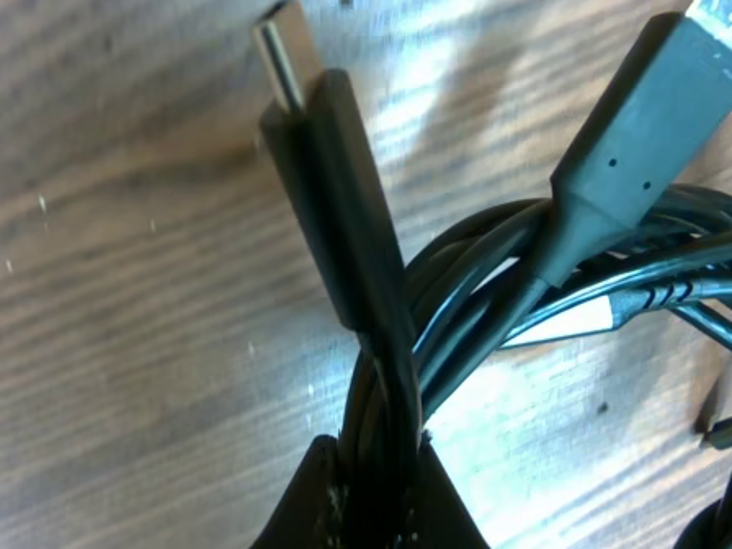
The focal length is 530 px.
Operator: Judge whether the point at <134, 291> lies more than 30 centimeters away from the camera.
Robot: no
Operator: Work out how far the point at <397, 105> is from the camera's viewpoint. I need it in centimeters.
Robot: Depth: 13.7 centimeters.
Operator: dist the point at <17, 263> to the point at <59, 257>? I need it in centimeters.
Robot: Just about 1.1 centimeters.
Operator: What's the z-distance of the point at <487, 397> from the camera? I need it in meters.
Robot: Looks like 0.174 meters.
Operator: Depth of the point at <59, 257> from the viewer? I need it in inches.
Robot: Roughly 5.5 inches.
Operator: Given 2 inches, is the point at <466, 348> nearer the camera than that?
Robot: no
